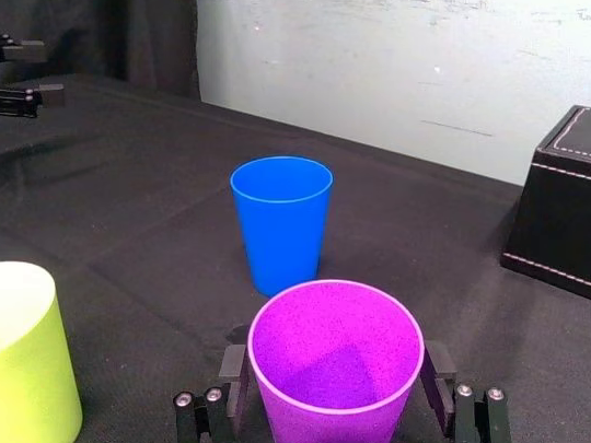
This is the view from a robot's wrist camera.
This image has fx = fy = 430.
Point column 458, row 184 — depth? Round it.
43 cm
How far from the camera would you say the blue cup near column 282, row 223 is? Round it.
25 cm
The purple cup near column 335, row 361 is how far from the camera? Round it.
20 cm
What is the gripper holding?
A purple cup
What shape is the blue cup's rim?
The blue cup's rim is round.
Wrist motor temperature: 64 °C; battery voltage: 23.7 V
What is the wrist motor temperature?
The wrist motor temperature is 64 °C.
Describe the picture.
A gripper holds a purple cup over a dark cloth surface, with a blue cup, a yellow-green cup and a black box with light stitching nearby.
